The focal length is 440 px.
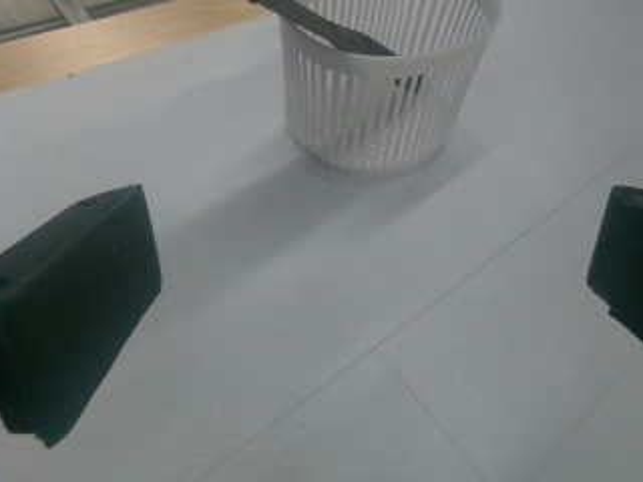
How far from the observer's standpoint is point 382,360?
22.6 centimetres

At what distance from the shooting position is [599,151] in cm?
33.0

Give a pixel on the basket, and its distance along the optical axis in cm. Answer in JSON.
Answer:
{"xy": [386, 111], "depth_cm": 24.7}

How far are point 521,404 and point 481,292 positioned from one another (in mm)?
65

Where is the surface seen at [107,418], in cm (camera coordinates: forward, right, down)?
(20.2, -9.7, 8.1)

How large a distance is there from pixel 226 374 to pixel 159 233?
9.5cm

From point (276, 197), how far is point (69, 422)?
0.732 ft

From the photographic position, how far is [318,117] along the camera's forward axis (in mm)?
266

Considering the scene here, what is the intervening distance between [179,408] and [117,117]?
21.1cm

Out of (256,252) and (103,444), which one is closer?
(103,444)

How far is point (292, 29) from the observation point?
23.3 centimetres

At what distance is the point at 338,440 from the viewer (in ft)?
0.67

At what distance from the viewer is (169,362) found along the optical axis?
0.718 feet

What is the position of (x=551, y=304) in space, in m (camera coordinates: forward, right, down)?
(0.250, 0.136, 0.038)

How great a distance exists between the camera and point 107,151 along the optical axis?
0.29 m

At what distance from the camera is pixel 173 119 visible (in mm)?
317

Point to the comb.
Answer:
[322, 23]

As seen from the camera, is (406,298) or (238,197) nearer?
(406,298)

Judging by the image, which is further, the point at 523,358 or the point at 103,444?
the point at 523,358
